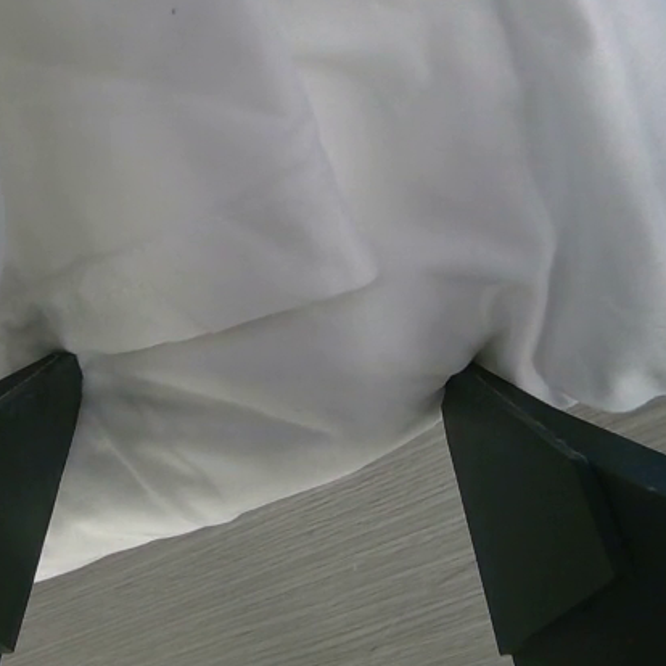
### In which direction and by how much should the end effector translate sideways to align with the cloth located at (324, 160) (inches)? Number only. Positive means right.
0.6

